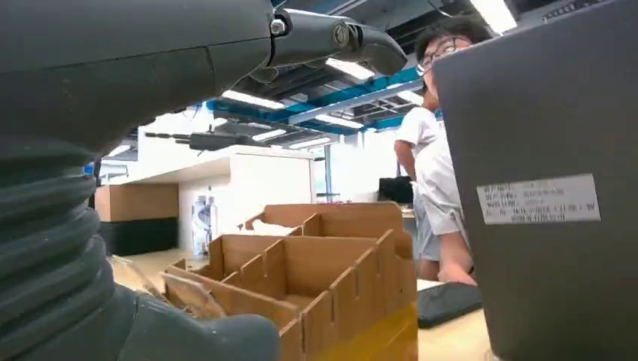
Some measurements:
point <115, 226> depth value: 99.1 centimeters
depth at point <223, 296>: 22.4 centimeters
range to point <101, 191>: 104.2 centimeters
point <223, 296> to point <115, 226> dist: 96.3 centimeters
